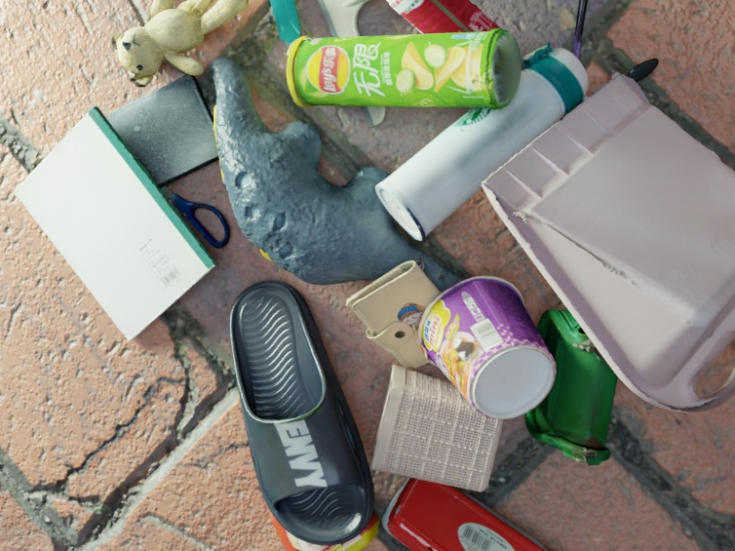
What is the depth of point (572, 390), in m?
0.797
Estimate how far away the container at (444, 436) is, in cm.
87.0
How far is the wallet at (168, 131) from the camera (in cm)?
94.2
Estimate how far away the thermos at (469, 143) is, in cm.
84.4
